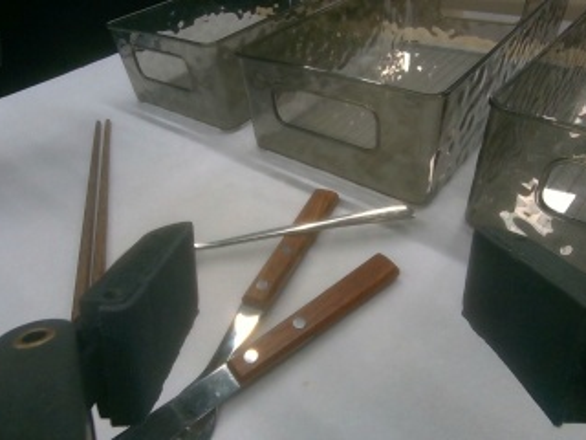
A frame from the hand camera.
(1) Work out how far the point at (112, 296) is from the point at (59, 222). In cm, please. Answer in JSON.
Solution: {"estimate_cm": 25.5}
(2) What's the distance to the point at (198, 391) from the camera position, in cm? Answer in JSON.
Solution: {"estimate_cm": 16.8}
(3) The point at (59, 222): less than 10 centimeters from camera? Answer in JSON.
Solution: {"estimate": false}
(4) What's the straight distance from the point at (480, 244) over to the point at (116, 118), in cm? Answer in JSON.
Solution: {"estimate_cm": 39.1}
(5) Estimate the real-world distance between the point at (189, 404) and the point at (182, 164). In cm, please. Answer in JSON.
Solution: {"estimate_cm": 20.4}
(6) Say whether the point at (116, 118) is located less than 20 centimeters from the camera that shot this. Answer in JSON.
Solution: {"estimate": false}
